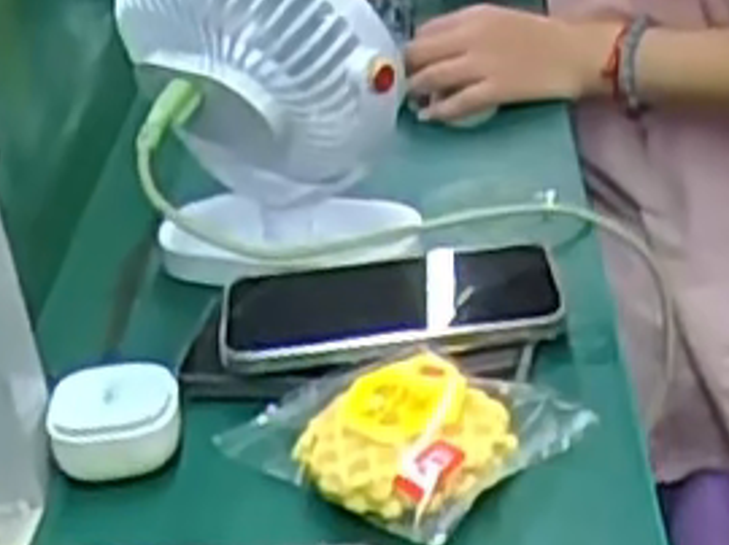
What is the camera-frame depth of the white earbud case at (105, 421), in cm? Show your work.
Edges: (44, 422), (182, 421)
Actual span across the view: about 5.9 cm
Apparent span = sqrt((182 - 44)^2 + (422 - 421)^2) = 138 px
Focal length: about 1510 px
Distance from the camera = focal length * actual span / apparent span = 1510 * 5.9 / 138 = 64.6 cm
